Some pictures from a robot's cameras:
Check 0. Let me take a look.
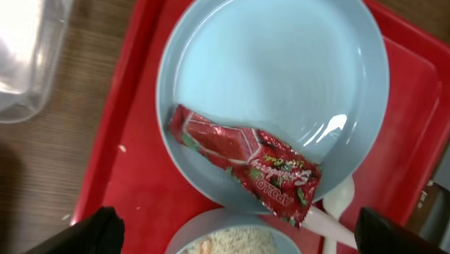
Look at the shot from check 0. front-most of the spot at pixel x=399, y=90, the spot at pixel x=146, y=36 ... the spot at pixel x=146, y=36
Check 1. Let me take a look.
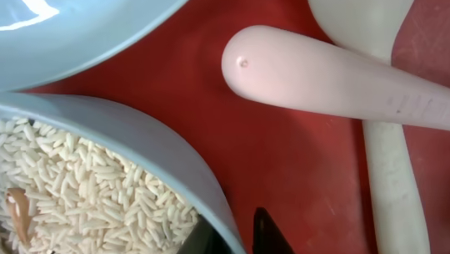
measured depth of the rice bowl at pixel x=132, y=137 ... 2.7 in
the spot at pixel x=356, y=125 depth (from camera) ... 3.8 in
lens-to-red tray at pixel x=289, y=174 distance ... 4.0 in
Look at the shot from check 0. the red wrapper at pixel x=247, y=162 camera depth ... 8.0 in
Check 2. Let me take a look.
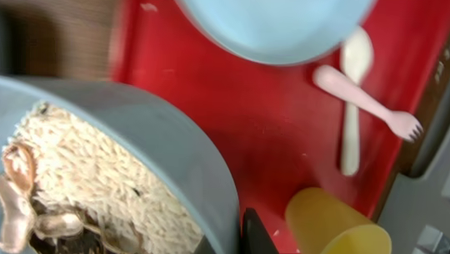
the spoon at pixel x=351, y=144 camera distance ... 11.2 in
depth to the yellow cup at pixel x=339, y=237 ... 8.4 in
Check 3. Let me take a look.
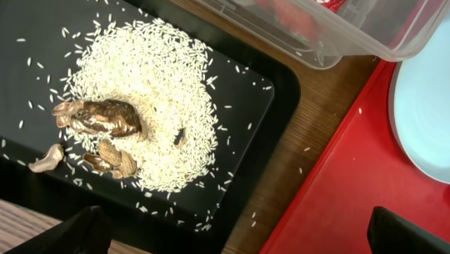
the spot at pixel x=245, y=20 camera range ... 9.4 in
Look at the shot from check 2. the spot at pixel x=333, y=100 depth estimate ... 10.6 in
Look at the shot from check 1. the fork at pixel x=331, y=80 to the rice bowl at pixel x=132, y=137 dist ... 2.3 in
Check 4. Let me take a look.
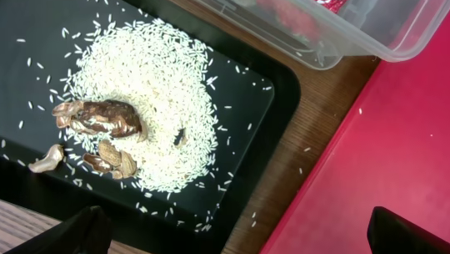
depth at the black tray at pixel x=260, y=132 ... 10.1 in
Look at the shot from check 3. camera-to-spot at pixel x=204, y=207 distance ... 10.4 in
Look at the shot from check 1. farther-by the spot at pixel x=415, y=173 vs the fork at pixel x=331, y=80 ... 1.0 in
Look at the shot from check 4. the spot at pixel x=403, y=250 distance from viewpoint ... 2.8 in
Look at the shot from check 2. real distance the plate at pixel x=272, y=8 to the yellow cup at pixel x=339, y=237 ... 7.8 in
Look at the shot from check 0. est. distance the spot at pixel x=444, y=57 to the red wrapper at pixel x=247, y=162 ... 8.2 in
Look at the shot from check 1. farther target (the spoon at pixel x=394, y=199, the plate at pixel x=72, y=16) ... the spoon
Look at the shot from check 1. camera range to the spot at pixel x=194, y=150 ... 3.8 in
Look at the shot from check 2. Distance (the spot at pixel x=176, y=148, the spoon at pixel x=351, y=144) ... 10.1 in
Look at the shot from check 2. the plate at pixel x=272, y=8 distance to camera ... 9.0 in
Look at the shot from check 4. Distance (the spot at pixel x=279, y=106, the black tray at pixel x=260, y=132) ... 1.2 in
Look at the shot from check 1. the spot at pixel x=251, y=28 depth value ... 2.8 in
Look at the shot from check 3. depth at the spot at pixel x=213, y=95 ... 9.8 in
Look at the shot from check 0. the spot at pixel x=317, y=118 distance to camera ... 9.1 in
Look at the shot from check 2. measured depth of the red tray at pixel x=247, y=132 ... 10.3 in
